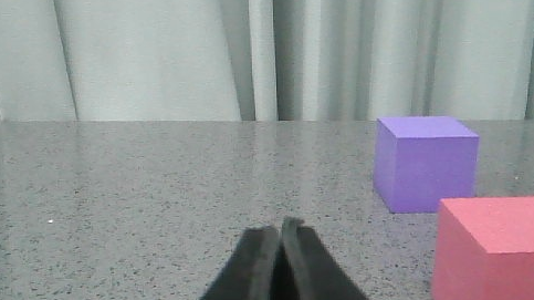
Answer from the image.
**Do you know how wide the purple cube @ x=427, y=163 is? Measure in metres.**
0.082m.

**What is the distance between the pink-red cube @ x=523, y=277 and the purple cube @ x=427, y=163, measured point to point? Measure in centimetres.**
16.6cm.

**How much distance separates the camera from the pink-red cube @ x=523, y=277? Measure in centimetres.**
23.6cm.

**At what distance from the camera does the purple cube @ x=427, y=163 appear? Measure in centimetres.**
39.6cm.

